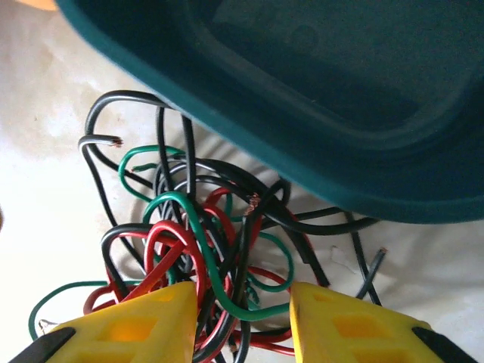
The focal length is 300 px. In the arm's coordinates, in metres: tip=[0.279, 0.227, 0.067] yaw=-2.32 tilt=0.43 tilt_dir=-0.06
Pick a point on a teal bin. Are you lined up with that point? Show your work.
Teal bin: at (355, 96)
Where the gripper would land: (248, 289)
Gap right in the picture ≈ 0.035 m
Gap up in the picture ≈ 0.068 m
Picture right, in the arm's axes = (cos(yaw), sin(yaw)) = (cos(-2.32), sin(-2.32)) = (-0.681, -0.732)
Picture up, in the arm's axes = (-sin(yaw), cos(yaw)) = (0.732, -0.681)
Move = gap right * picture right + gap up * picture up = 0.035 * (-0.681, -0.732) + 0.068 * (0.732, -0.681) = (0.026, -0.072) m
Goal = tip + move = (0.279, 0.227) + (0.026, -0.072) = (0.305, 0.155) m
Length of the move = sqrt(0.026^2 + (-0.072)^2) = 0.077 m
Lined up (within 0.02 m)? 0.077 >= 0.02, so no
